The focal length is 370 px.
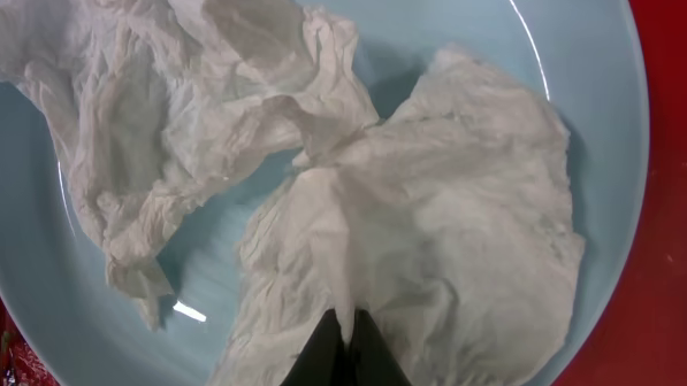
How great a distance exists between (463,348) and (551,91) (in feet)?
0.236

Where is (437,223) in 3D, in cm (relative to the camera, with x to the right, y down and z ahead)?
(2.5, 0.8, 9.9)

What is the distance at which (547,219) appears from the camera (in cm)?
9.4

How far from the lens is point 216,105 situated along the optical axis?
10.7cm

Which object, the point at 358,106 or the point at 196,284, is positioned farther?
the point at 196,284

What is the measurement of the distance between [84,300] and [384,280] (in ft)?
0.349

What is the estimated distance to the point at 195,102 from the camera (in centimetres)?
10.9

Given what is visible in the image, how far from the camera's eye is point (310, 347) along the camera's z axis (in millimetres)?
72

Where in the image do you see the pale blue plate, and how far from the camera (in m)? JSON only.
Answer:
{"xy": [580, 87], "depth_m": 0.097}

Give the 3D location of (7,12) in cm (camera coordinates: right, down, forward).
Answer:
(-10.1, -5.5, 11.2)

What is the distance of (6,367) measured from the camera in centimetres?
14.2

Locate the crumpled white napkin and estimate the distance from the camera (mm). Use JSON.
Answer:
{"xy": [326, 180], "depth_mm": 97}

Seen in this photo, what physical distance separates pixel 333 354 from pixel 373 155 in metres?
0.050

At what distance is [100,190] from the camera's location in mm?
110

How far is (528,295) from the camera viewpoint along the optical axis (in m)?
0.095

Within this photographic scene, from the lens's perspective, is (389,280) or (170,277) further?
(170,277)

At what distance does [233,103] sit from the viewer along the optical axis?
4.19 inches

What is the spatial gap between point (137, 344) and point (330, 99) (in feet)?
0.344
